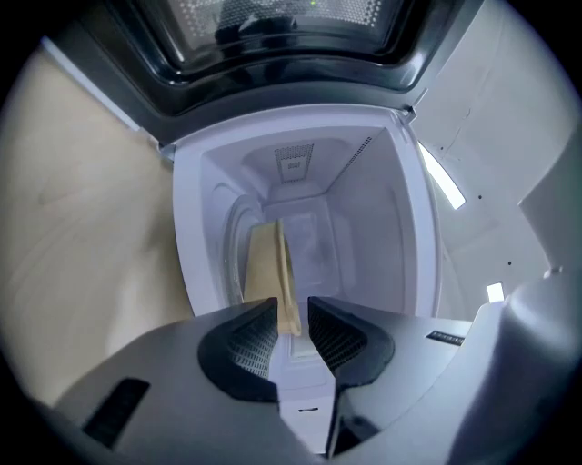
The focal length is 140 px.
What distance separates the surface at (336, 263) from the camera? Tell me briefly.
Close to 35.9 cm.
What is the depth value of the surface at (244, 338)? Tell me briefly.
Roughly 6.1 cm from the viewpoint.
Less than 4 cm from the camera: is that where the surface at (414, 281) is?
no
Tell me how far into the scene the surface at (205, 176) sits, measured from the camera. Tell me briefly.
10.5 cm.
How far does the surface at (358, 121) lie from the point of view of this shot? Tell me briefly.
Roughly 9.5 cm.
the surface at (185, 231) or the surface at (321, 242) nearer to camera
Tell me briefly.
The surface at (185, 231), I think.
